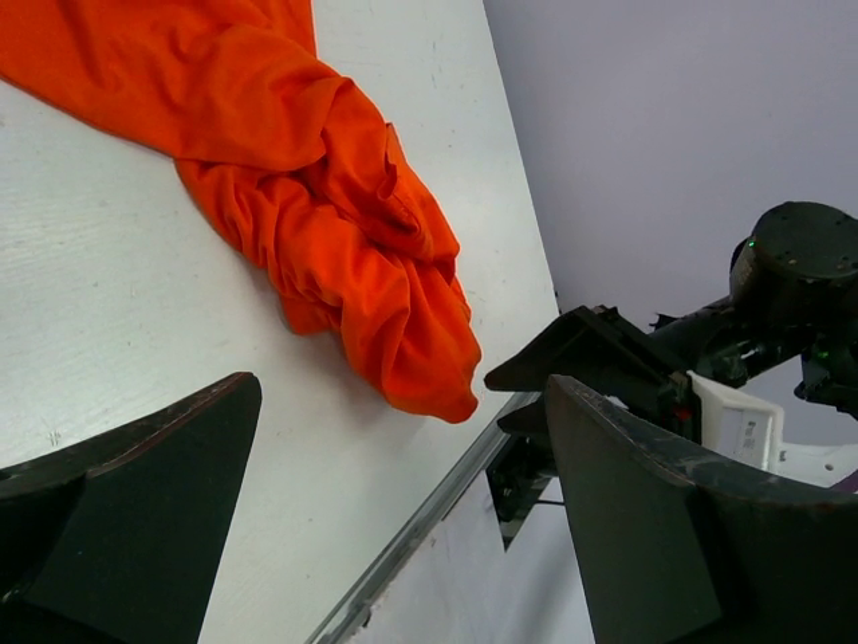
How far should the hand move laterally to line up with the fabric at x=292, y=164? Left by 7.9 centimeters
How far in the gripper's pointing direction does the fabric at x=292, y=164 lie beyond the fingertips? 21.9 centimeters
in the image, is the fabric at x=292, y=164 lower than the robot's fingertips No
